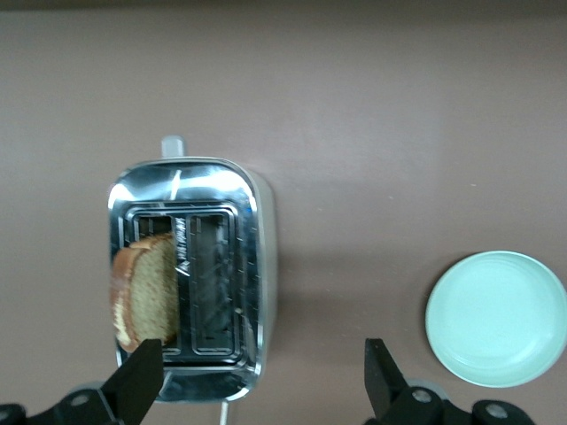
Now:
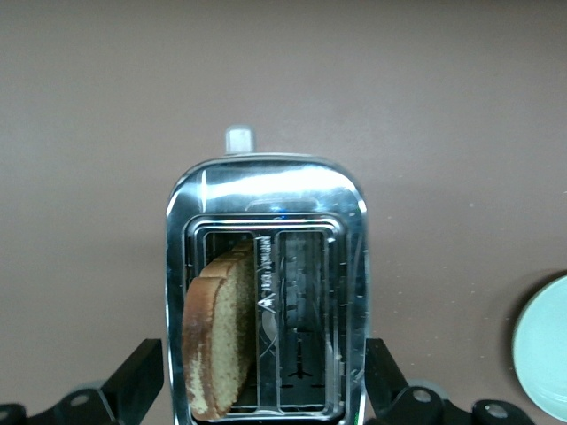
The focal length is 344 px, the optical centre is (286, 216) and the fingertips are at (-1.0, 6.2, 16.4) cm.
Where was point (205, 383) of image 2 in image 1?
[126, 321]
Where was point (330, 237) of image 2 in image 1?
[228, 219]
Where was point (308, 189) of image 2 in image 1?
[209, 183]
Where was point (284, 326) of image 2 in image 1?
[202, 289]
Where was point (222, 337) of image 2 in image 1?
[145, 292]
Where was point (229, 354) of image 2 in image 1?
[154, 307]
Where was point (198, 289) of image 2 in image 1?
[122, 254]
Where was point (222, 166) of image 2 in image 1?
[148, 166]
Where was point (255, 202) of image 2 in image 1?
[171, 193]
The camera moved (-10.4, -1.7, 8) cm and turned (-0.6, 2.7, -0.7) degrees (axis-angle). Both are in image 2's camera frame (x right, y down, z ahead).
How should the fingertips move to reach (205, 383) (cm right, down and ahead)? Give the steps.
Match in image 1: (126, 321)
Lens distortion: small
Without the rotation = (126, 321) rotated by (0.6, -2.7, 0.7) degrees = (105, 317)
Disparity in x = 105 − 205 = -100 px
Pixels from centre = 105 − 286 = -181 px
Depth = (focal length × move right − pixels from centre × move ahead) ÷ disparity = (344 × (-10.4) − (-181) × 8) ÷ (-100) = (-3577.6 − (-1448)) ÷ (-100) = -2129.6 ÷ (-100) = 21.3 cm
Right of the camera ≈ -5.0 cm
Down from the camera ≈ 10.5 cm
Offset = (right, down, depth) − fingertips = (-5.0, 10.5, 21.3) − (-1.0, 6.2, 16.4) = (-4.0, 4.3, 4.9) cm
Would closing now pinch that exact spot? no
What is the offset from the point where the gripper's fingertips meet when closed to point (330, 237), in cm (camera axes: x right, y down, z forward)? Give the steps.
Match in image 1: (228, 219)
Lens distortion: small
Without the rotation = (228, 219) rotated by (0.6, -2.7, 0.7) degrees = (211, 215)
Disparity in x = 211 − 330 = -119 px
Pixels from centre = 211 − 286 = -75 px
Depth = (focal length × move right − pixels from centre × move ahead) ÷ disparity = (344 × (-10.4) − (-75) × 8) ÷ (-119) = (-3577.6 − (-600)) ÷ (-119) = -2977.6 ÷ (-119) = 25.0 cm
Right of the camera = (x − centre x) × depth ÷ focal length = (330 − 286) × 25.0 ÷ 344 = 3.2 cm
Down from the camera = (y − centre y) × depth ÷ focal length = (237 − 216) × 25.0 ÷ 344 = 1.5 cm
Offset = (right, down, depth) − fingertips = (3.2, 1.5, 25.0) − (-1.0, 6.2, 16.4) = (4.2, -4.7, 8.6) cm
Would closing now pinch that exact spot? no
